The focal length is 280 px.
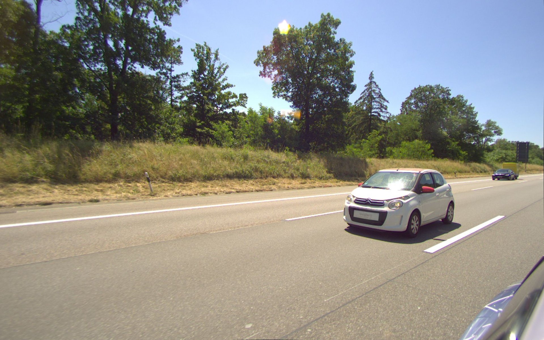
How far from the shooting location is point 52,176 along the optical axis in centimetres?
1232

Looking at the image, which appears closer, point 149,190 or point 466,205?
point 466,205

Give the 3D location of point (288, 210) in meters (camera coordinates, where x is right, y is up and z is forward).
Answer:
(0.66, -1.41, 9.48)

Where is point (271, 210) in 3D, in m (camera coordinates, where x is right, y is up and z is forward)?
(0.10, -1.41, 9.49)

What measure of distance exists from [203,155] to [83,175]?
7.00 meters

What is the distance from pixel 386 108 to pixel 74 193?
4563 cm

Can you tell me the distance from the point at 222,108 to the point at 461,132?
237 feet

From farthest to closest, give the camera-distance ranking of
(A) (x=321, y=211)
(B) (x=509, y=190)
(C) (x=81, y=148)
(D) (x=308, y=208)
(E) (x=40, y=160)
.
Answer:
(B) (x=509, y=190), (C) (x=81, y=148), (E) (x=40, y=160), (D) (x=308, y=208), (A) (x=321, y=211)

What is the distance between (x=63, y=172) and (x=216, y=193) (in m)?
6.93

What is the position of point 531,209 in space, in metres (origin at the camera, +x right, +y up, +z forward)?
(9.10, -1.43, 9.72)

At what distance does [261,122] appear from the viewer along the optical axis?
26.7 meters

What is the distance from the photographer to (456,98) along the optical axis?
6093 cm

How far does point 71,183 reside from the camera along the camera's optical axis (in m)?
12.5

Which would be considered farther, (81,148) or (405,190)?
(81,148)

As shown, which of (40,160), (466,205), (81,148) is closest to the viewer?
(466,205)

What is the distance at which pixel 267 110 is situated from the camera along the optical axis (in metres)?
27.8

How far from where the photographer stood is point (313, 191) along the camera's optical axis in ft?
56.4

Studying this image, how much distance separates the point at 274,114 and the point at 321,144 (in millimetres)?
12874

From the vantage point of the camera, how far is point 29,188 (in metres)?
11.3

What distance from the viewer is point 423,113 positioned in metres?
65.3

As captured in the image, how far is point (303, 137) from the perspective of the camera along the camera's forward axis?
34643 mm

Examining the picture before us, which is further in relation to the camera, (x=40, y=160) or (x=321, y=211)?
(x=40, y=160)

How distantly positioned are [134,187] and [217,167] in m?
5.35
